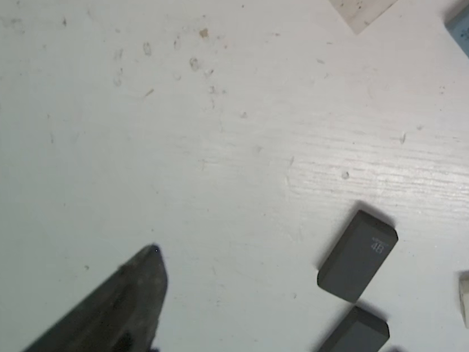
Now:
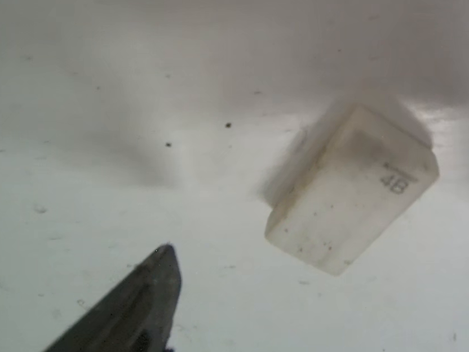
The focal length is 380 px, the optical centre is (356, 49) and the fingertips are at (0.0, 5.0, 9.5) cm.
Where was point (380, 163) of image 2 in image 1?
out of view
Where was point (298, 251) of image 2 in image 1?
[340, 5]
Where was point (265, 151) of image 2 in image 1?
out of view
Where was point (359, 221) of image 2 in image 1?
out of view
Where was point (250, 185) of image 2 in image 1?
out of view
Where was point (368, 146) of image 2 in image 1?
out of view
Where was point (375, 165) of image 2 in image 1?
out of view
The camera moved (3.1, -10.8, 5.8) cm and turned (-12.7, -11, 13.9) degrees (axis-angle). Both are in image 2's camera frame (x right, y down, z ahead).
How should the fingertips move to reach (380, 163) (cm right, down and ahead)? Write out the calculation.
Same point in image 1: out of view, so can't triangulate
Depth: about 9.0 cm
Right of the camera: about 0.6 cm
Down from the camera: about 2.5 cm
From the fingertips = (right, down, depth) - fingertips = (0.6, 2.5, 9.0) - (0.0, 5.0, 9.5) = (0.6, -2.5, -0.5) cm
Between the fingers? no
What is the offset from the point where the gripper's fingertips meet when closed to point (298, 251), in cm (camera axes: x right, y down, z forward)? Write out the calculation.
Same point in image 1: (340, 5)
Lens distortion: small
Corrected for the turn = (340, 5) rotated by (12.7, 11, -13.9) degrees = (393, -88)
Parallax in y = -88 - 251 = -339 px
Pixels from centre = -88 - 49 = -137 px
Depth = (focal length * move down - pixels from centre * move ahead) / parallax = (380 * (-10.8) - (-137) * 5.8) / (-339) = (-4104 - (-794.6)) / (-339) = -3309.4 / (-339) = 9.8 cm
Right of the camera: about -1.5 cm
Down from the camera: about 4.8 cm
From the fingertips = (right, down, depth) - fingertips = (-1.5, 4.8, 9.8) - (0.0, 5.0, 9.5) = (-1.5, -0.2, 0.3) cm
Between the fingers? yes
